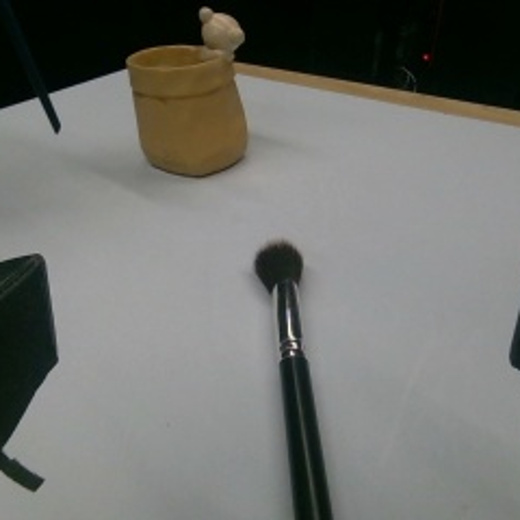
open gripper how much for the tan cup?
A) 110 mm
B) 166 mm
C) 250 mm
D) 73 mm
D

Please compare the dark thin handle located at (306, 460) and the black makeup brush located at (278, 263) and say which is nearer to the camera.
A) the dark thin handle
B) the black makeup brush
A

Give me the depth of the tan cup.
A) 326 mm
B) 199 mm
A

